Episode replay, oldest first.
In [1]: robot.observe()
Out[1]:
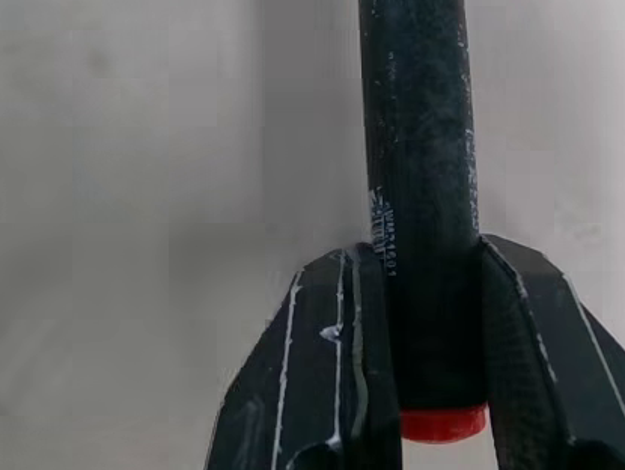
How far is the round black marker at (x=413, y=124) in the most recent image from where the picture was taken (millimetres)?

87

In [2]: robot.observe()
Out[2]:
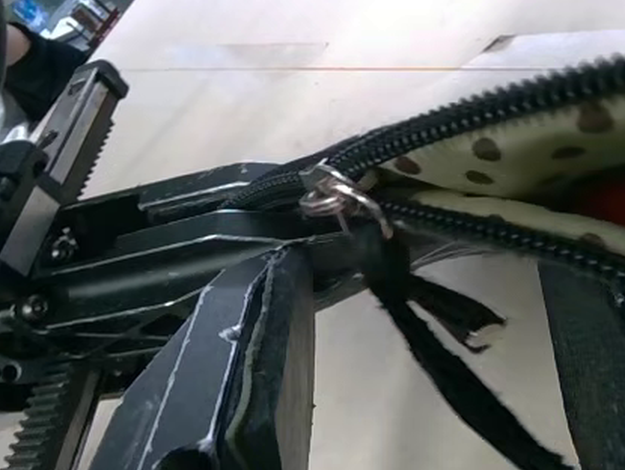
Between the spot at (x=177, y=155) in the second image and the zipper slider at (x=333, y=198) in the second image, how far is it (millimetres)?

279

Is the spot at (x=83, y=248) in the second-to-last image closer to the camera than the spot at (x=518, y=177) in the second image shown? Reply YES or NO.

NO

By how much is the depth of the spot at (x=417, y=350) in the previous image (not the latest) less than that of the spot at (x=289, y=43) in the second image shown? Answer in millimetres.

252

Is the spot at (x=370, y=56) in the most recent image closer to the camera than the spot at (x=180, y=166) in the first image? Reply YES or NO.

NO

